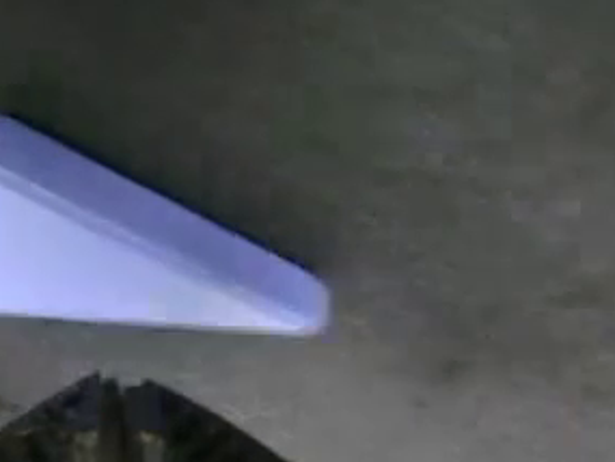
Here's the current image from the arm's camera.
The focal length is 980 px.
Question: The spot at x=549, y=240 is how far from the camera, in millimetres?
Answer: About 112 millimetres from the camera.

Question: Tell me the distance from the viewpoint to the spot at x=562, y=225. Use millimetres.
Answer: Close to 109 millimetres.

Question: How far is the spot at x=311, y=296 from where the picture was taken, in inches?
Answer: The depth is 4.7 inches.

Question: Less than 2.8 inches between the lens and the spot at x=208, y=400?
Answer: nope

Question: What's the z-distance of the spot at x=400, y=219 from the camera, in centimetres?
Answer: 11.1 centimetres.

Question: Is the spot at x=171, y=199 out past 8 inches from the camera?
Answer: nope

